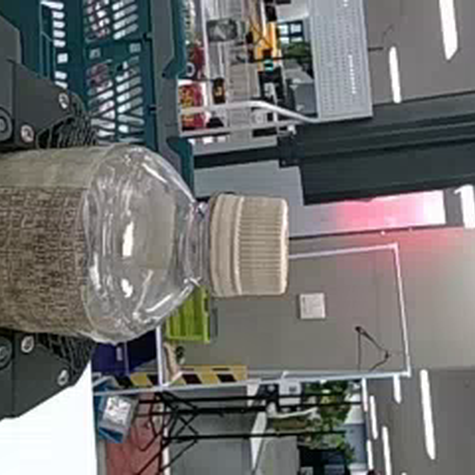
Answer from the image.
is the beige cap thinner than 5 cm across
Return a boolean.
True
